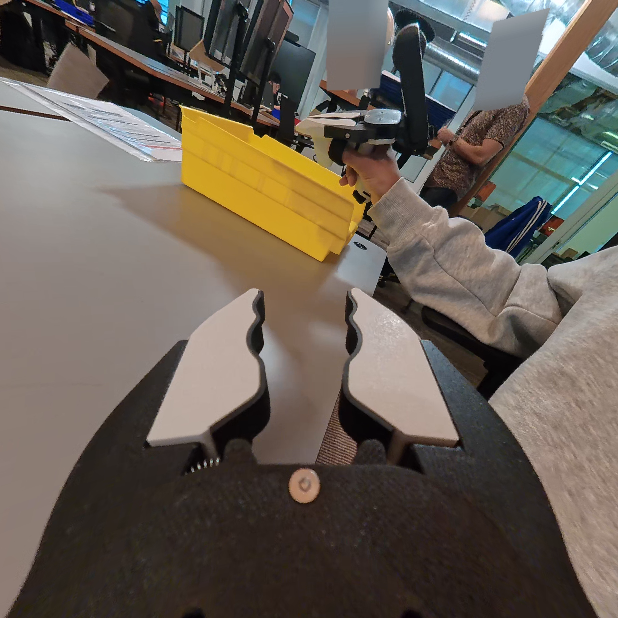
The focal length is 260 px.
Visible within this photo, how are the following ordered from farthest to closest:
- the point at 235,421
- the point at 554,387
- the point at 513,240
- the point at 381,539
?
the point at 513,240 > the point at 554,387 > the point at 235,421 > the point at 381,539

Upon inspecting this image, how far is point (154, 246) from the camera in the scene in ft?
0.886

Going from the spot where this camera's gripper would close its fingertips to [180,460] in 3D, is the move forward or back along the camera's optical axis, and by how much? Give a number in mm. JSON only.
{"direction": "back", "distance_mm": 86}

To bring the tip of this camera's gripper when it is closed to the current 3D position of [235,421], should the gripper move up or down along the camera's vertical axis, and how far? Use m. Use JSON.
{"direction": "down", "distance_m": 0.038}

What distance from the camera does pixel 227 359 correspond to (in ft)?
0.275

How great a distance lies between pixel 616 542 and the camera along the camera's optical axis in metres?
0.143

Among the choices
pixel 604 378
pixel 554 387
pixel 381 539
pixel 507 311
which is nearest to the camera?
pixel 381 539

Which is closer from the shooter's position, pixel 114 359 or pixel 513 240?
pixel 114 359

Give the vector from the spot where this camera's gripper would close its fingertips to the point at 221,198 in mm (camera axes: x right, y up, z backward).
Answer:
(-138, 166, -268)

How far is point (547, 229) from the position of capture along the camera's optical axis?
3.660 metres

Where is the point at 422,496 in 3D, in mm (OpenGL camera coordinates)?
(21, -35, -48)

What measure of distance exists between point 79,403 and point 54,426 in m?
0.014

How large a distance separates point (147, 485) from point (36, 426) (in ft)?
0.401

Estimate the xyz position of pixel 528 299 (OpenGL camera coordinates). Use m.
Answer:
(0.287, 0.012, -0.340)

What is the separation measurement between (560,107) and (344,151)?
5935 millimetres

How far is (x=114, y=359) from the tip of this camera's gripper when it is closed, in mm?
130

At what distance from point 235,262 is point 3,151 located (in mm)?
281

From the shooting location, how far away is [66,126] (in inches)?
16.19

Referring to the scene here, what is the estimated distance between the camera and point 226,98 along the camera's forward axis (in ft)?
3.284

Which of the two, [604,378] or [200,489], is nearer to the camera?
[200,489]

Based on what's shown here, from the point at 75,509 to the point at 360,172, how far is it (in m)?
0.426

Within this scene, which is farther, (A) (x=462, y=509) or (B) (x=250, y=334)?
(B) (x=250, y=334)

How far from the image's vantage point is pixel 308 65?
4.717 metres

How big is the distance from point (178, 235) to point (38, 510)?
264mm

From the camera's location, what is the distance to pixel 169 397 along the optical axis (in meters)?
0.072

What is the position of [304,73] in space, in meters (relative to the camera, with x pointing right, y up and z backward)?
(-0.074, 4.328, -4.766)

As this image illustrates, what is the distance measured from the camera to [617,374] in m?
0.187
